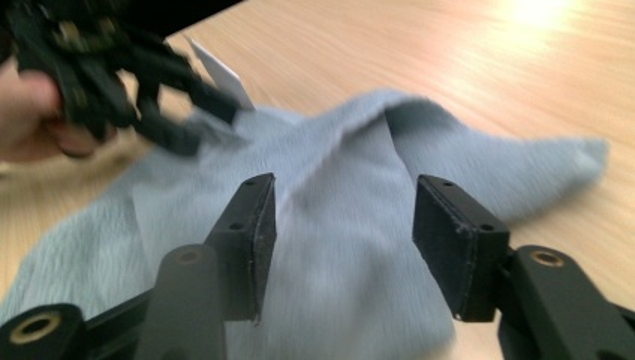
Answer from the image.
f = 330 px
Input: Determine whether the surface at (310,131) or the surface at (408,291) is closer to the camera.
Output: surface at (408,291)
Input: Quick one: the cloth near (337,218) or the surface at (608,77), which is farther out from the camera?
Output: surface at (608,77)
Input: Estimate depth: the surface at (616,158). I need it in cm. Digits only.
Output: 20.7
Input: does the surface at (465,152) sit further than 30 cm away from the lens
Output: No
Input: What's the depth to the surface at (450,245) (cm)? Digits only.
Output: 7.9
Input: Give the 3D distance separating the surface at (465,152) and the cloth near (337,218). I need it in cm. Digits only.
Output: 9.7
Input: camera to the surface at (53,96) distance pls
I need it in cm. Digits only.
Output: 18.5
